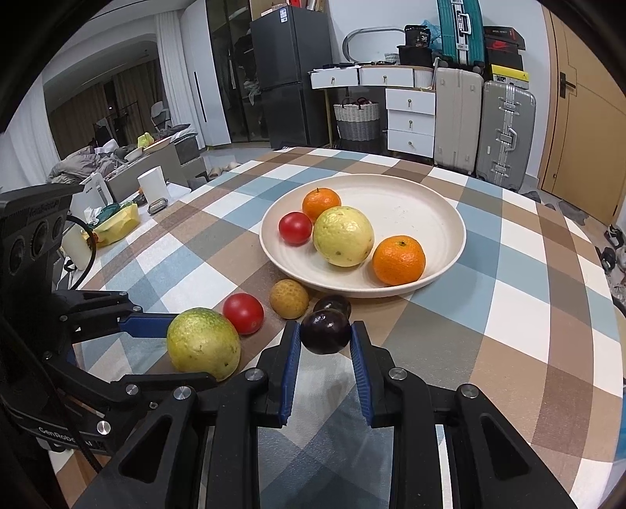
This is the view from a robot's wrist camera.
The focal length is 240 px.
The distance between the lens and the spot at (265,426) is 2.7 in.
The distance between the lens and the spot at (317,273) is 8.1 in.
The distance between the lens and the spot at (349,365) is 5.7 in.
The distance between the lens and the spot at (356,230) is 6.9 in.
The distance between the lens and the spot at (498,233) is 9.0 in.
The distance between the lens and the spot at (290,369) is 3.5 in.
